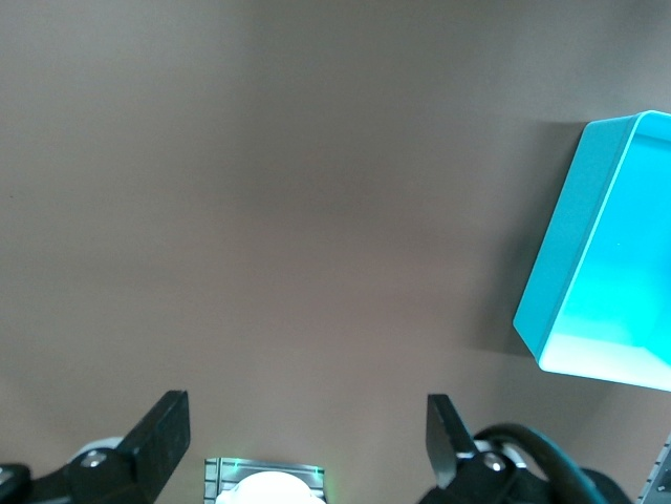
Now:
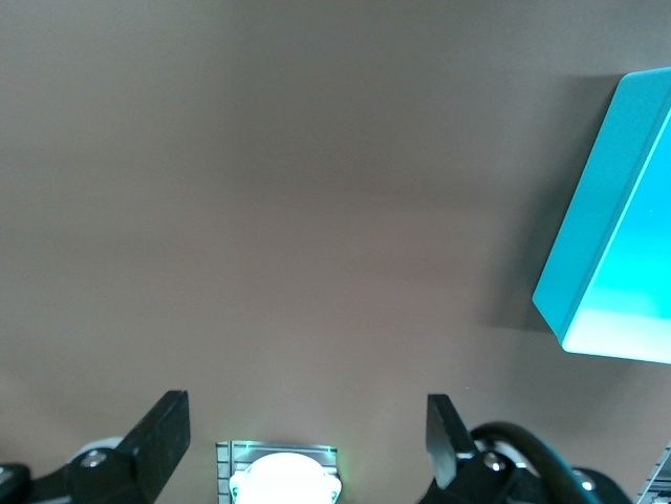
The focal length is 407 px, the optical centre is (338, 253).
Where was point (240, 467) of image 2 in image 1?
[227, 487]
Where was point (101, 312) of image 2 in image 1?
[105, 322]
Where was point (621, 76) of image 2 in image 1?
[585, 123]
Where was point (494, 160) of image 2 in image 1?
[476, 193]
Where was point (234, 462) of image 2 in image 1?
[221, 481]
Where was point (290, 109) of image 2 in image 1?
[295, 142]
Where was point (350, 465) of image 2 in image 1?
[337, 488]
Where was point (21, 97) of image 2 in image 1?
[56, 121]
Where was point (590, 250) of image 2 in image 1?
[562, 276]
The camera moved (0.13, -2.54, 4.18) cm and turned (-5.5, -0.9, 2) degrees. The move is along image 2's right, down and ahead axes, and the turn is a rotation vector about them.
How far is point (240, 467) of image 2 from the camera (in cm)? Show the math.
Same point in image 1: (227, 487)
Lens distortion: small
With the camera's turn undone = (227, 487) rotated by (5.5, 0.9, -2) degrees = (246, 440)
Disparity in y = 440 - 467 = -27 px
Pixels from centre = 440 - 253 = 187 px
Depth = (focal length * move down - pixels from centre * move ahead) / disparity = (407 * (-2.54) - 187 * 4.18) / (-27) = (-1033.78 - 781.66) / (-27) = -1815.44 / (-27) = 67.2 cm
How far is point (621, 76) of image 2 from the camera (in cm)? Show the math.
Same point in image 1: (585, 123)
Lens distortion: small
With the camera's turn undone = (585, 123) rotated by (5.5, 0.9, -2) degrees = (598, 68)
Disparity in x = 598 - 621 = -23 px
Pixels from centre = 598 - 338 = 260 px
Depth = (focal length * move right - pixels from centre * move ahead) / disparity = (407 * 0.13 - 260 * 4.18) / (-23) = (52.91 - 1086.8) / (-23) = -1033.89 / (-23) = 45.0 cm
